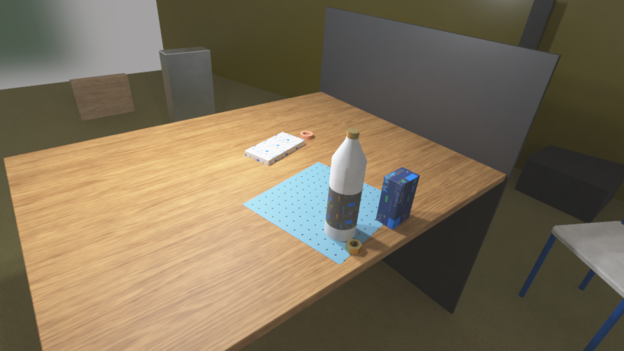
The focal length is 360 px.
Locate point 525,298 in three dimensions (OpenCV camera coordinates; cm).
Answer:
(113.3, 65.2, 189.4)

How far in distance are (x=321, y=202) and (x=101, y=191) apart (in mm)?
683

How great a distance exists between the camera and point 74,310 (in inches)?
29.34

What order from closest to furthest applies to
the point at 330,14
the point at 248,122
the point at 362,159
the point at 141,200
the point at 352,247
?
the point at 362,159 < the point at 352,247 < the point at 141,200 < the point at 248,122 < the point at 330,14

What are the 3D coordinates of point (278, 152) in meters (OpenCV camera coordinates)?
(-0.124, -0.085, 1.342)

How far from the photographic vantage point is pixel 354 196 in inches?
35.57

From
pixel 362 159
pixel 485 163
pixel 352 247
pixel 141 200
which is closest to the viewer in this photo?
pixel 362 159

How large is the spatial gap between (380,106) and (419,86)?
0.245 m

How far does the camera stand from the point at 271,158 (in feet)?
4.273

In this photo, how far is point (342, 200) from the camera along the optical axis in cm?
90.6

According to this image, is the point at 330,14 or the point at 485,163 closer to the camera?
the point at 485,163

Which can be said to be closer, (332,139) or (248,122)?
(332,139)

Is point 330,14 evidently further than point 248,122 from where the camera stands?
Yes

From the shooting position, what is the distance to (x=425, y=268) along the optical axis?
1.821m

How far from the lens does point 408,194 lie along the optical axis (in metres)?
1.005

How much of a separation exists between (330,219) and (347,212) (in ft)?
0.182

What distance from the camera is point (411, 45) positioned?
1512 millimetres

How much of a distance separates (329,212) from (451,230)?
91.2 centimetres

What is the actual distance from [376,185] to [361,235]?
0.277 meters

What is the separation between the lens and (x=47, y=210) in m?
1.010

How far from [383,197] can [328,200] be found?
174mm

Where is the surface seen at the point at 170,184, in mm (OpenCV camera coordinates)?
(-459, 28, 1161)

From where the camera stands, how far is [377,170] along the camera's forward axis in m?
1.319
